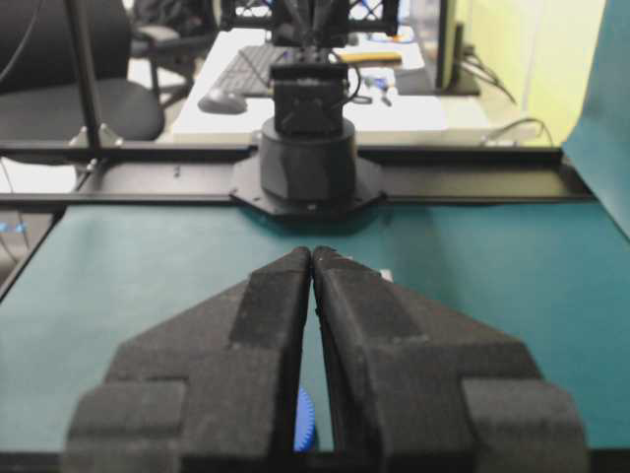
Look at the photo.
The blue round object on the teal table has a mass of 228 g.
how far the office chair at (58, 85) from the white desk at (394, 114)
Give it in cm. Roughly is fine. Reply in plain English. About 124cm apart.
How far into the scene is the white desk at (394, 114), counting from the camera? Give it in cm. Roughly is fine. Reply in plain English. Roughly 114cm.
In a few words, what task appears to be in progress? Reaching towards objects on a tabletop
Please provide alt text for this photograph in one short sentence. A dark two-fingered gripper extends over a teal tabletop, with a black robot base and a cluttered white desk beyond it.
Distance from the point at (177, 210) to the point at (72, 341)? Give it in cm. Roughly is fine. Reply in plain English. Approximately 25cm.
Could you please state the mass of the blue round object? The blue round object has a mass of 228 g.
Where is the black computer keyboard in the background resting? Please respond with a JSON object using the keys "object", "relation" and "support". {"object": "black computer keyboard", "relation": "on", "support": "white desk"}
